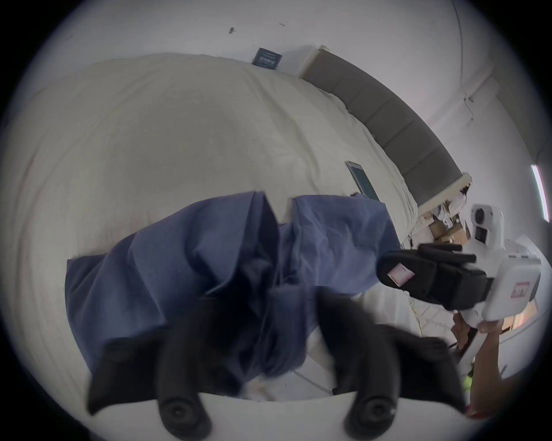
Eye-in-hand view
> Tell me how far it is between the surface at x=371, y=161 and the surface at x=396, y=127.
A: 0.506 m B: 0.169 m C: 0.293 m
C
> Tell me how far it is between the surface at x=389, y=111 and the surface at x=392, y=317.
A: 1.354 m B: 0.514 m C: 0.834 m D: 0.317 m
C
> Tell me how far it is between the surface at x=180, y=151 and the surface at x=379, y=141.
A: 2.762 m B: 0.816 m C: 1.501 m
B
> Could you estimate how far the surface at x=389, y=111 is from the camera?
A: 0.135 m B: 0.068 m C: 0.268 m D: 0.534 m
D
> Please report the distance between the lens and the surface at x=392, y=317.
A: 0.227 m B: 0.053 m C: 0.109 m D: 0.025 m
A
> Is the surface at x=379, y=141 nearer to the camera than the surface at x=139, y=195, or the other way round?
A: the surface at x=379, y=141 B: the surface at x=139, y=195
B
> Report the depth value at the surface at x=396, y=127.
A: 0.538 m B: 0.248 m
A
